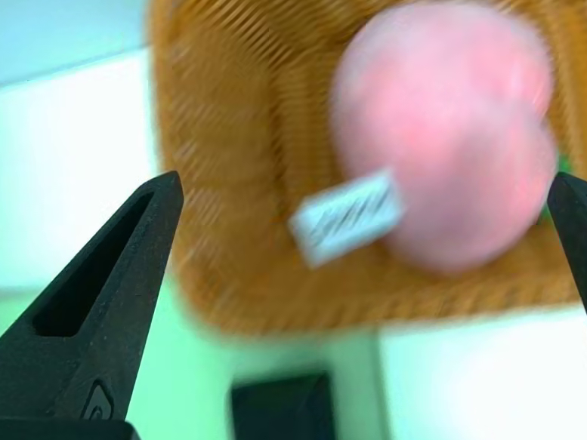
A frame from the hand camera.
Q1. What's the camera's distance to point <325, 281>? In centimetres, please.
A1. Around 24.5 centimetres.

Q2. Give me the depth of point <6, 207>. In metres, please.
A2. Around 0.399 metres.

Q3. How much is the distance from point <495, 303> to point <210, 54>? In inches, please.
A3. Around 7.8 inches.

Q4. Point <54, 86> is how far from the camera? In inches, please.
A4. Around 15.4 inches.

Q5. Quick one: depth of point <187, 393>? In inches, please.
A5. Around 13.4 inches.

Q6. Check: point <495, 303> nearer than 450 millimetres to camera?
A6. Yes.

